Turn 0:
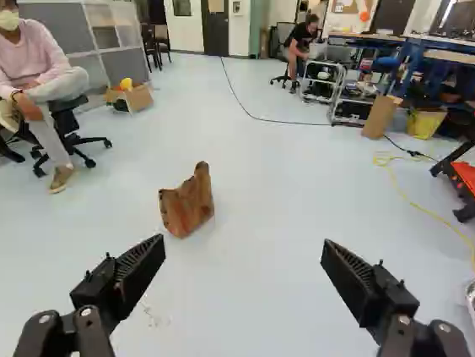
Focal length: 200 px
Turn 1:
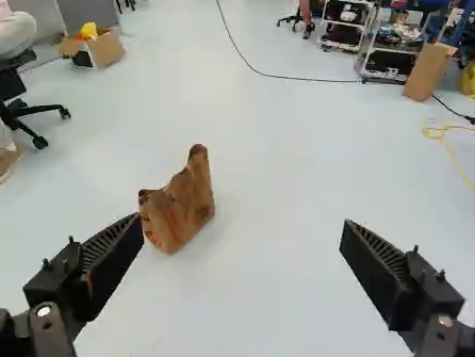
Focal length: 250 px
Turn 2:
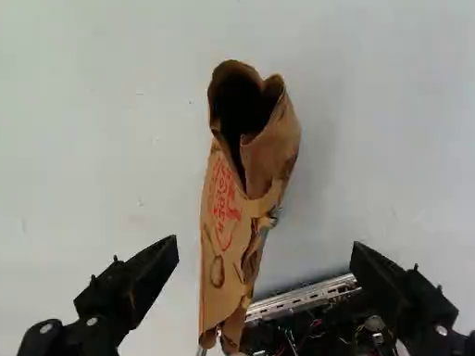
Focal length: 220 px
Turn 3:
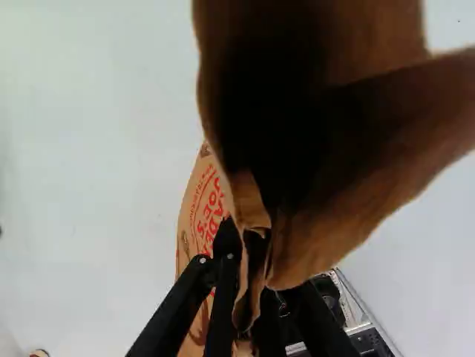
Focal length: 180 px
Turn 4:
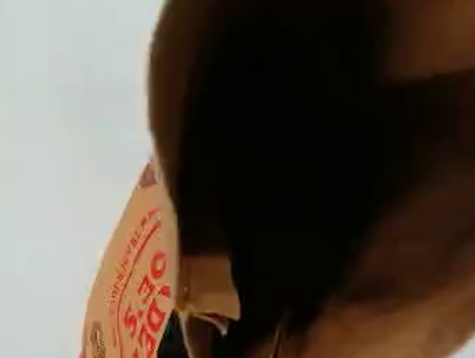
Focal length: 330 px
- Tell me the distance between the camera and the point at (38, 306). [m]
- Measured from the camera, the point at (38, 306) is 0.77m away.
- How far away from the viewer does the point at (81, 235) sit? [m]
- The scene depth at the point at (81, 235) is 0.81m.
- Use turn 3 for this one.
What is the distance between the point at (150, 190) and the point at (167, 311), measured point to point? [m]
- As the crow flies, the point at (150, 190) to the point at (167, 311) is 0.63m.
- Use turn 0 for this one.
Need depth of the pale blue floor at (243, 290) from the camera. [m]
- Looking through the camera, the pale blue floor at (243, 290) is about 0.91m away.
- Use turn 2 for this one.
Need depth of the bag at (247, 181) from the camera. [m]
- The bag at (247, 181) is at a depth of 0.21m.
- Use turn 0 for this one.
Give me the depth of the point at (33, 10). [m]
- The point at (33, 10) sits 1.90m from the camera.
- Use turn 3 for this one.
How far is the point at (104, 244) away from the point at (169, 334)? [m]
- In the real scene, the point at (104, 244) and the point at (169, 334) are separated by 0.81m, point to point.
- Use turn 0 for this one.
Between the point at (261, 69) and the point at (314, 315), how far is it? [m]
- As the crow flies, the point at (314, 315) to the point at (261, 69) is 5.57m.
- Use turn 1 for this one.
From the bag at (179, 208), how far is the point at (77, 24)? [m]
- Taking depth into account, the bag at (179, 208) and the point at (77, 24) are 2.74m apart.
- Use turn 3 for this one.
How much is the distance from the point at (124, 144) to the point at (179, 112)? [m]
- In the real scene, the point at (124, 144) and the point at (179, 112) are separated by 0.22m, point to point.
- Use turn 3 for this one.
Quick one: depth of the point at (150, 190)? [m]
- From where the picture was taken, the point at (150, 190) is about 0.64m away.
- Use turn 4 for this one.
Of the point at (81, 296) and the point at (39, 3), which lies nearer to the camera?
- Of the point at (81, 296) and the point at (39, 3), the camera is closer to the point at (81, 296).
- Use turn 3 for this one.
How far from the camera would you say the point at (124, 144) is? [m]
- Relative to the camera, the point at (124, 144) sits at a depth of 0.61m.
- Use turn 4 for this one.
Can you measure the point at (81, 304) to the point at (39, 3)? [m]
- Measured point to point, the point at (81, 304) and the point at (39, 3) are 0.80m apart.
